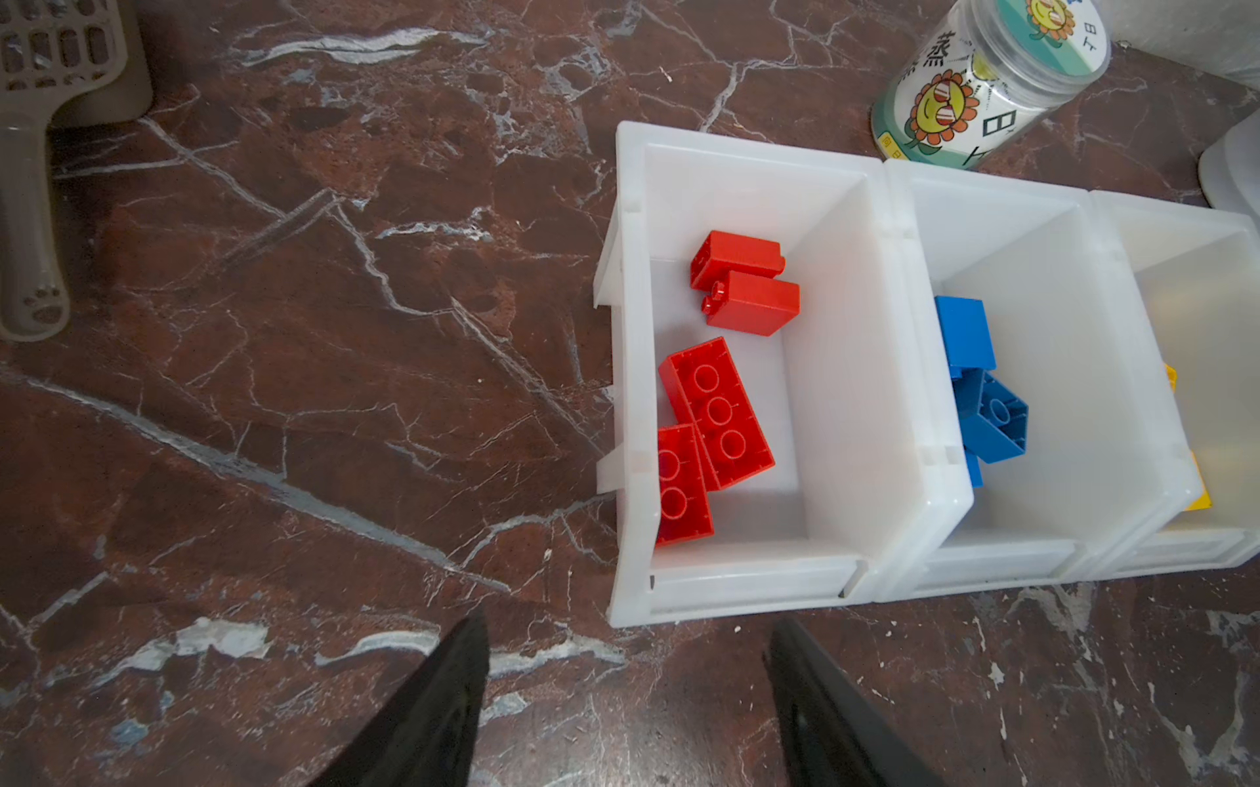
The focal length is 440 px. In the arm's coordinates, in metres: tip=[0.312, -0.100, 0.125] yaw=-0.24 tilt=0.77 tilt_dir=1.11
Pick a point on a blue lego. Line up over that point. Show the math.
Blue lego: pixel (991, 408)
Going straight down, the gripper lands at: (568, 584)
Gap right in the picture ≈ 0.211 m
Gap up in the picture ≈ 0.079 m
Picture right, in the arm's axes = (cos(yaw), sin(yaw)) = (cos(-0.24), sin(-0.24)) = (0.971, -0.238)
Picture up, in the arm's axes = (-sin(yaw), cos(yaw)) = (0.238, 0.971)
Move = gap right × picture right + gap up × picture up = 0.211 × (0.971, -0.238) + 0.079 × (0.238, 0.971) = (0.224, 0.026) m
New position = tip + move = (0.312, -0.100) + (0.224, 0.026) = (0.536, -0.074) m
Length of the move = √(0.224² + 0.026²) = 0.226 m
Lined up before moving (within 0.02 m)? 0.226 ≥ 0.02, so no
